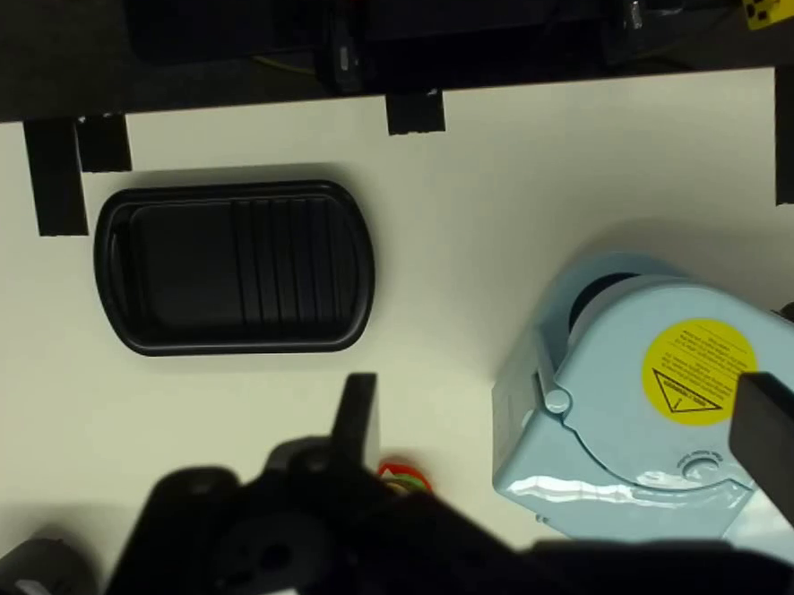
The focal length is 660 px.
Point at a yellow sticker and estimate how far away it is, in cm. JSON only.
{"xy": [698, 357], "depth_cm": 38.9}
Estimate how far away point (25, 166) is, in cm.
62.2
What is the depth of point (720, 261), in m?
0.577
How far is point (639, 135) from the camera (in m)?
0.562
